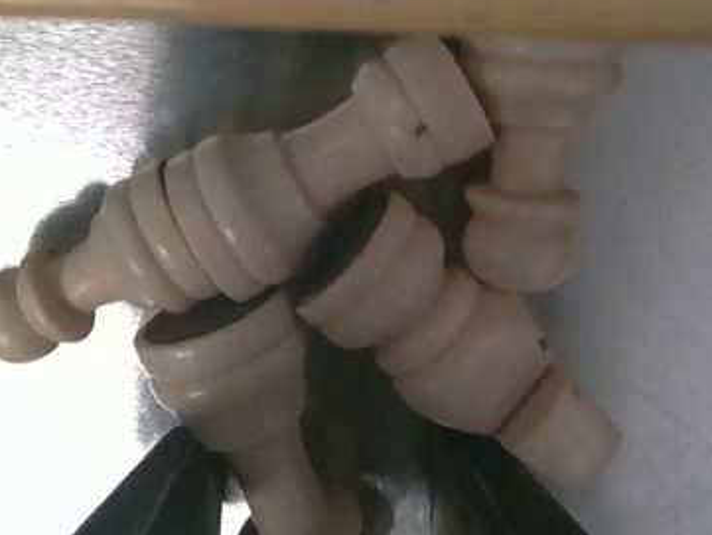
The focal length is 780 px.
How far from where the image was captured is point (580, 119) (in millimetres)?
77

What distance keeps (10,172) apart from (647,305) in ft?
0.255

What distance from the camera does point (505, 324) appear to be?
0.082 metres

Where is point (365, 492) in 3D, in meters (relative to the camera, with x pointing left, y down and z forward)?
(-0.001, 0.028, 0.102)

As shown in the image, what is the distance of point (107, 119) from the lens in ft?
0.280

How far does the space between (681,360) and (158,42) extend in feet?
0.240

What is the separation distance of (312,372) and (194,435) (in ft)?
0.058

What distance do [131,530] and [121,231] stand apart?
0.098 ft

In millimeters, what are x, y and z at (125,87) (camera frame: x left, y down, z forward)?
(26, -20, 84)

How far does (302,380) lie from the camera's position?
8.9 cm

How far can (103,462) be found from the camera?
0.101m

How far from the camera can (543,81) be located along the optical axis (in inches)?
2.90

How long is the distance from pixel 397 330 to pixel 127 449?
0.042 meters

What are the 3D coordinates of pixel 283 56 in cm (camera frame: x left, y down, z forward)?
(0.8, -2.4, 8.5)

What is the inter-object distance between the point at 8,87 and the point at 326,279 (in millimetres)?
43

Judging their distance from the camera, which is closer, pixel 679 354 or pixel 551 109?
pixel 551 109

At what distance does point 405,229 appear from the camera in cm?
7.9

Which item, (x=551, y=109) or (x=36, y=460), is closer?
(x=551, y=109)

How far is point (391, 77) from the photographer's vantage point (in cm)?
7.6

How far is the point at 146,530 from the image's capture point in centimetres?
6.6
